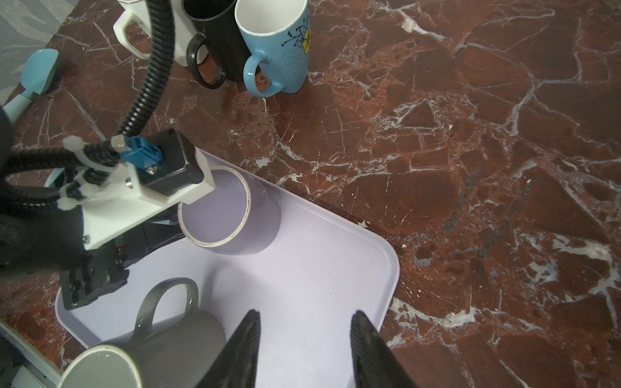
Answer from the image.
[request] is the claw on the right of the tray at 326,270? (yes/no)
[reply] no
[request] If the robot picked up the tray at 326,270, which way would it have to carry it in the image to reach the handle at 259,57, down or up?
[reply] up
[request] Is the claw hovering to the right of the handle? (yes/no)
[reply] yes
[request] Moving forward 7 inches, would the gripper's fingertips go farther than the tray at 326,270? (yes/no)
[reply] yes
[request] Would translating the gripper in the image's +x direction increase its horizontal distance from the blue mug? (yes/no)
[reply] yes
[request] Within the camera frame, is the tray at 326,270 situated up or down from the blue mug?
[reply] down
